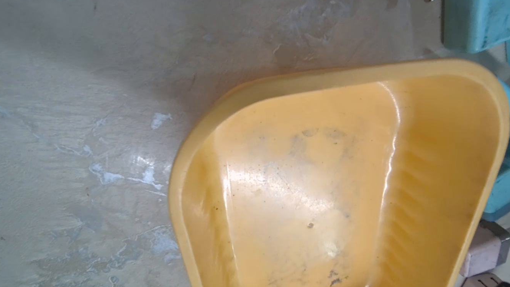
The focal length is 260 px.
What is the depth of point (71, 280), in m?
0.19
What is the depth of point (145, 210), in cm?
17.6
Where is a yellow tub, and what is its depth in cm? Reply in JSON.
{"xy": [334, 172], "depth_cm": 18.9}
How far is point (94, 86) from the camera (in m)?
0.14
